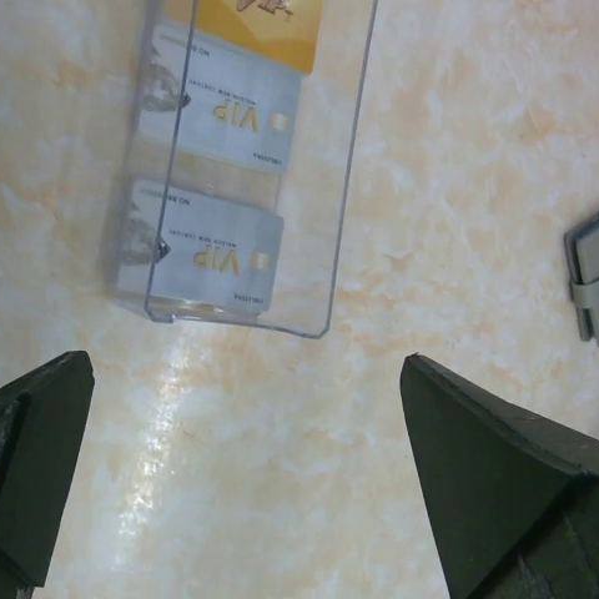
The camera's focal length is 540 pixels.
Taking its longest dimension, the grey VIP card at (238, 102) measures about eighty-five millimetres.
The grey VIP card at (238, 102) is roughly fifty-eight millimetres across.
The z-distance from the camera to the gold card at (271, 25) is two hundred eighty-three millimetres.
